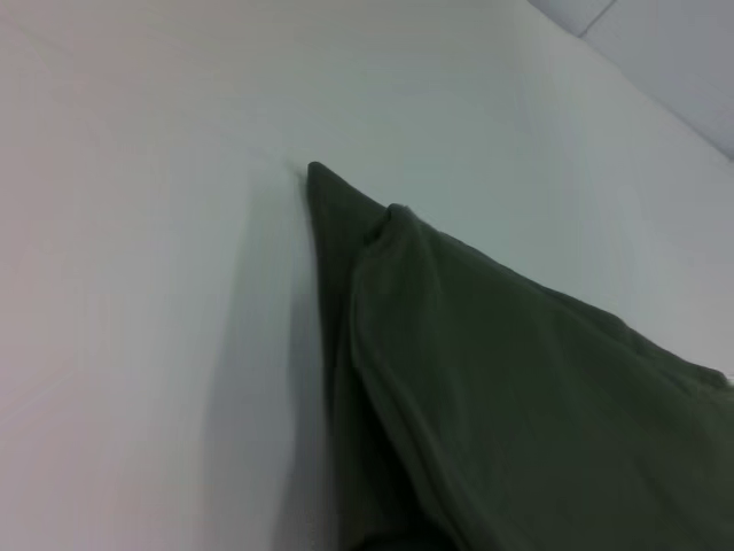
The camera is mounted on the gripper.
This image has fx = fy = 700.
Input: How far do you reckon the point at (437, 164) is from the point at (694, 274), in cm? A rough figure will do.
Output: 32 centimeters.
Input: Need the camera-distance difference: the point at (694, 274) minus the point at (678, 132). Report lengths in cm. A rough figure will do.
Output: -33 centimeters.
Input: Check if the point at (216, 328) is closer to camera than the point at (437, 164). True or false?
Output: True.
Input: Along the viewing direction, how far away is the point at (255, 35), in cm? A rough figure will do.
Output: 39 centimeters.
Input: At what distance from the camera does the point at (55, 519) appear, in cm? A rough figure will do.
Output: 18 centimeters.
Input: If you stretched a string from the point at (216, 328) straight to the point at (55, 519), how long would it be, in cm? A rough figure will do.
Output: 9 centimeters.
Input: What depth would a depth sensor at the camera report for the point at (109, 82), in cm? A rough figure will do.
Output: 29 centimeters.
